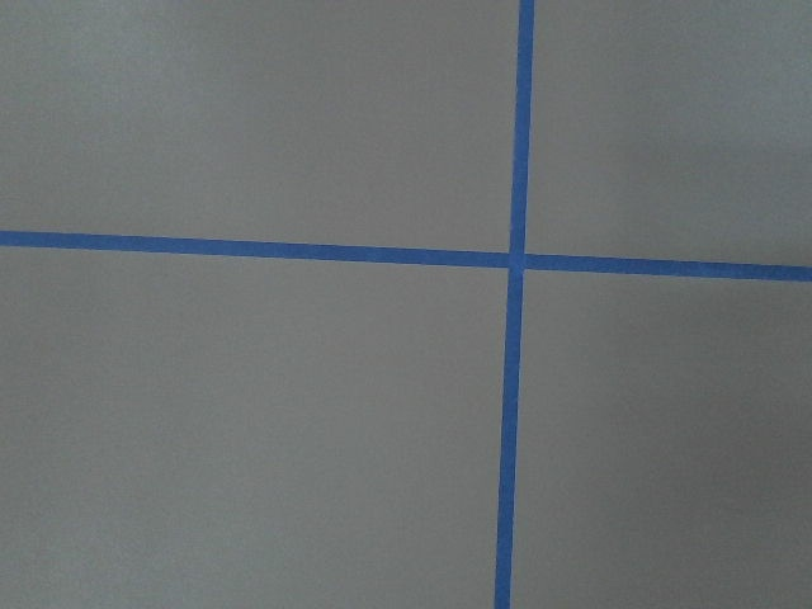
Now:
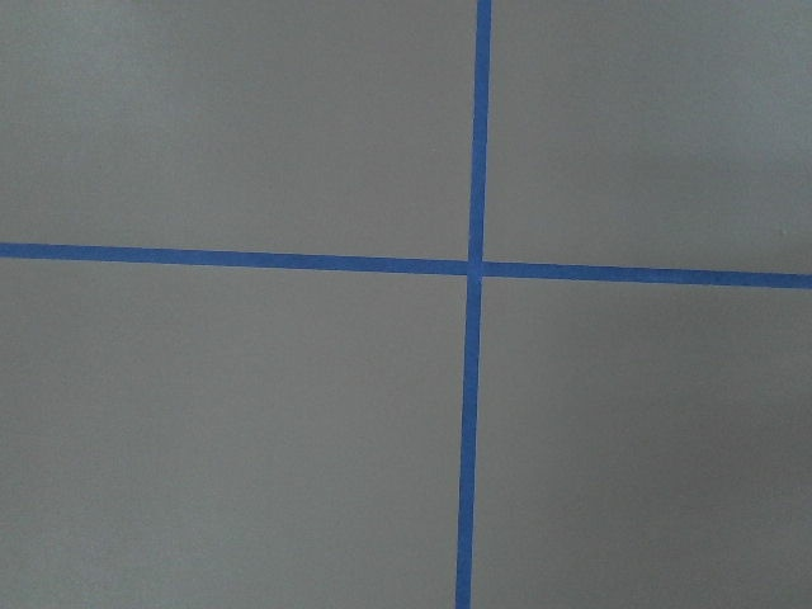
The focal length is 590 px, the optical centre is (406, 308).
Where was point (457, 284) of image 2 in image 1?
[497, 277]
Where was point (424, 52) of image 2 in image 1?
[464, 34]
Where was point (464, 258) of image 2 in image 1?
[505, 250]
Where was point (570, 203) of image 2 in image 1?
[616, 193]
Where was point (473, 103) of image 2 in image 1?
[516, 87]
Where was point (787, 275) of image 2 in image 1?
out of view
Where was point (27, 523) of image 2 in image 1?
[50, 521]
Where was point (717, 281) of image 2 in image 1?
[770, 275]
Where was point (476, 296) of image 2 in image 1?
[517, 289]
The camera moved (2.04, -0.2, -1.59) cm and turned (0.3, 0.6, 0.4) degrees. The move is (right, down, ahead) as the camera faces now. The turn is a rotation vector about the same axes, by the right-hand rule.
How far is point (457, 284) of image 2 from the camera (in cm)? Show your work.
Match in image 1: (497, 277)
Lens distortion: small
With the camera's turn undone = (497, 277) rotated by (-0.3, -0.6, -0.4) degrees = (490, 280)
Parallax in x = 490 - 457 = 33 px
Pixels from centre = 490 - 406 = 84 px
Depth = (focal length · move right - pixels from centre · move ahead) / parallax = (590 · 2.04 - 84 · (-1.59)) / 33 = (1203.6 - (-133.56)) / 33 = 1337.16 / 33 = 40.5 cm
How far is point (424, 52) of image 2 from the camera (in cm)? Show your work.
Match in image 1: (464, 34)
Lens distortion: small
With the camera's turn undone = (464, 34) rotated by (-0.3, -0.6, -0.4) degrees = (456, 38)
Parallax in x = 456 - 424 = 32 px
Pixels from centre = 456 - 406 = 50 px
Depth = (focal length · move right - pixels from centre · move ahead) / parallax = (590 · 2.04 - 50 · (-1.59)) / 32 = (1203.6 - (-79.5)) / 32 = 1283.1 / 32 = 40.1 cm
